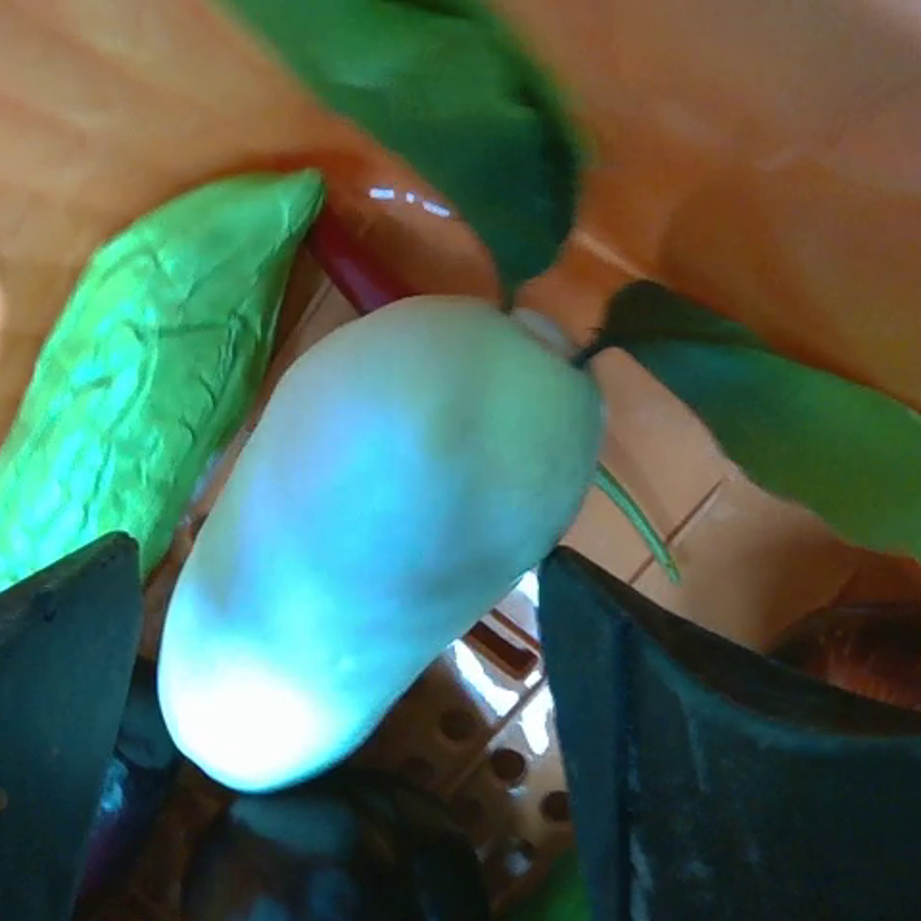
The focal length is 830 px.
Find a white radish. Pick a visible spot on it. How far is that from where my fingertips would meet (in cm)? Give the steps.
Where the fingertips would meet: pixel (336, 555), depth: about 14.9 cm
White radish: pixel (390, 509), depth: about 13.9 cm
Forward = object depth - fingertip depth = 13.9 - 14.9 = -1.0 cm
Right of the fingertips: about 0.9 cm
Down from the fingertips: about -0.9 cm
Straight-line distance = sqrt(forward^2 + right^2 + down^2) = sqrt((-1.0)^2 + 0.9^2 + (-0.9)^2) = 1.6 cm
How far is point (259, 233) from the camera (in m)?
0.155
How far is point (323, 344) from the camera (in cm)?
15.0
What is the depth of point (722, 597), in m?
0.174
